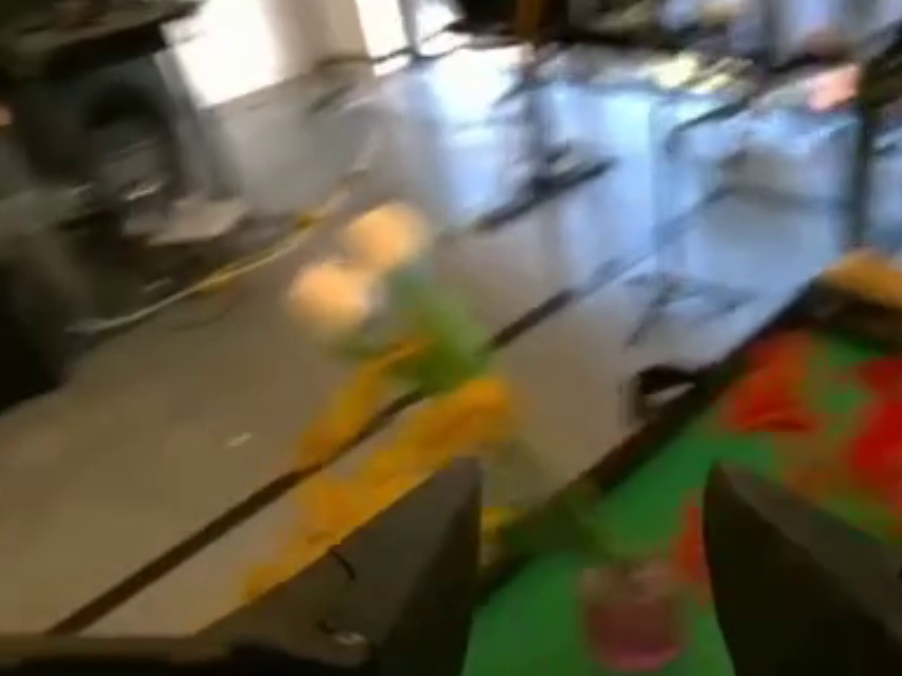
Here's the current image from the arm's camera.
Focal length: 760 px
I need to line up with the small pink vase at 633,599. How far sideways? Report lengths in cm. Roughly 5.8 centimeters right.
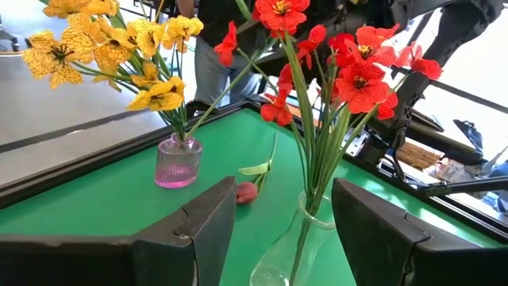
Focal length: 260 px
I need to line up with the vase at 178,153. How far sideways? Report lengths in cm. Roughly 11.8 centimeters left.
